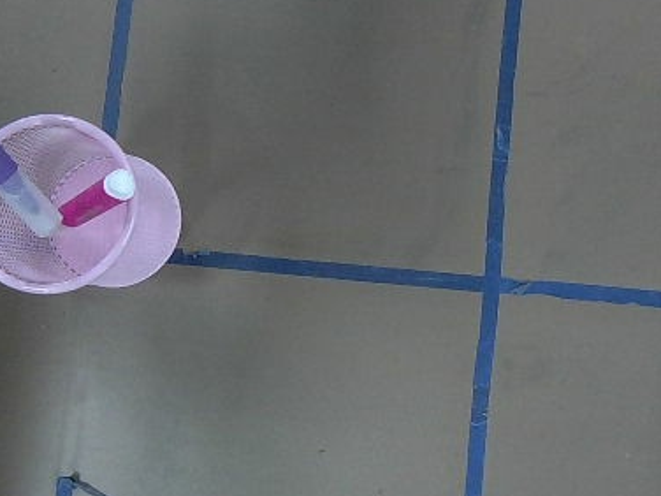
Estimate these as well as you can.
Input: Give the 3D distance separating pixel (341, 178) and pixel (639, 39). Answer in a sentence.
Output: Going straight from pixel (341, 178) to pixel (639, 39) covers 20.3 cm.
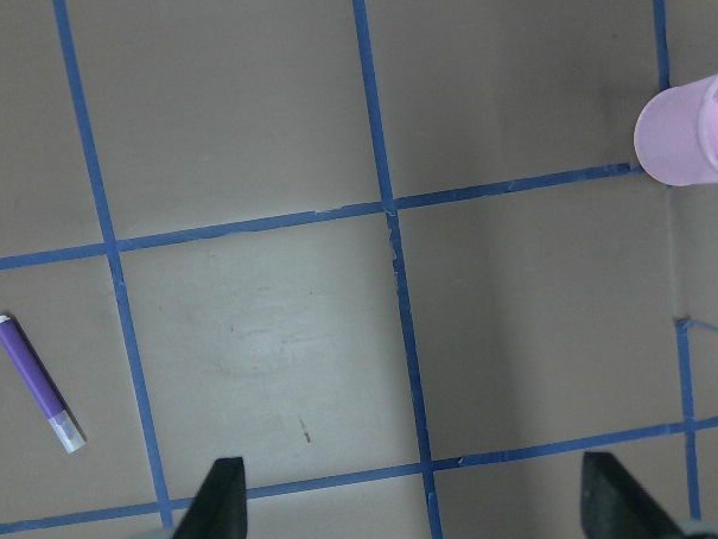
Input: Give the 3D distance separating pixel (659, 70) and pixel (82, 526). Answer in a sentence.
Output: Going straight from pixel (659, 70) to pixel (82, 526) covers 64.3 cm.
